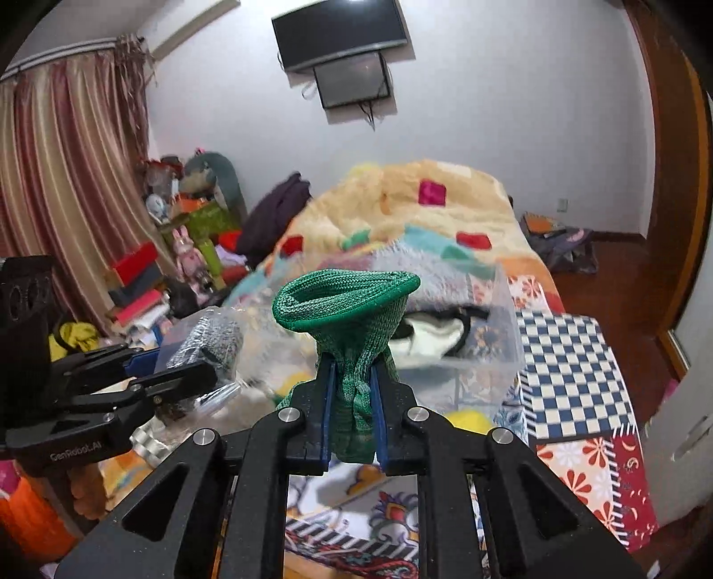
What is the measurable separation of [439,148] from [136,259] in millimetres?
1672

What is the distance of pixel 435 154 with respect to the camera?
138.5 centimetres

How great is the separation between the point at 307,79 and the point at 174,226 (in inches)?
48.47

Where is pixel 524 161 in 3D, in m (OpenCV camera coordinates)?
(1.033, -0.788, 1.238)

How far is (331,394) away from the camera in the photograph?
0.084 meters

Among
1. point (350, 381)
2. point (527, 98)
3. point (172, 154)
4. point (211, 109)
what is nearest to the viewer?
point (350, 381)

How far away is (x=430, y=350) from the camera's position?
0.247 meters

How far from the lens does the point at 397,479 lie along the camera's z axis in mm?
165

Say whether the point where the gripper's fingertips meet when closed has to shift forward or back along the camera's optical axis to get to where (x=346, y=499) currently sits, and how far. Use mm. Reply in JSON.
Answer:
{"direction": "forward", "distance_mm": 28}

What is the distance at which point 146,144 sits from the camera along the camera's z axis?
1561 mm

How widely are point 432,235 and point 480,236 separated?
5.92 inches

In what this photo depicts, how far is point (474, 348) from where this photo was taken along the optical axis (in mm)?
264

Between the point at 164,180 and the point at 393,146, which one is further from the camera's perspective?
the point at 164,180

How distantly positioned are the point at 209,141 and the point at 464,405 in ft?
7.064

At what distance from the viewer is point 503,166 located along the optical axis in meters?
1.299

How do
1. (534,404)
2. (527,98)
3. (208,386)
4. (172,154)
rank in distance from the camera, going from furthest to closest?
(172,154), (527,98), (534,404), (208,386)

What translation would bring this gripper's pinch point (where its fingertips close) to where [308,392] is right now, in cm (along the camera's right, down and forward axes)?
(-1.4, -0.5, -4.4)

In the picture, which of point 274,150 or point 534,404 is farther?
point 274,150

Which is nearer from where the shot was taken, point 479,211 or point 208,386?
point 208,386

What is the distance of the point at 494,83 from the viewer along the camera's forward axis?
1.015 meters

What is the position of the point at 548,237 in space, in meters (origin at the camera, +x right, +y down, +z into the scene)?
(1.031, -0.303, 1.127)

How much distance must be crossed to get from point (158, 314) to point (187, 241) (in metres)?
0.423

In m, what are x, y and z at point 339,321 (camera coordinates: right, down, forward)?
(-0.003, 0.009, 0.099)

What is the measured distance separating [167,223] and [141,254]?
1.992ft

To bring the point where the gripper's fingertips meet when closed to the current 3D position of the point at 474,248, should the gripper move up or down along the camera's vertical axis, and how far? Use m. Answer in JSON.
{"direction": "up", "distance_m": 0.141}

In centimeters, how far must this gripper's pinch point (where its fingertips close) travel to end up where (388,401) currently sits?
5.2

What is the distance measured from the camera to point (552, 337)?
0.252 meters
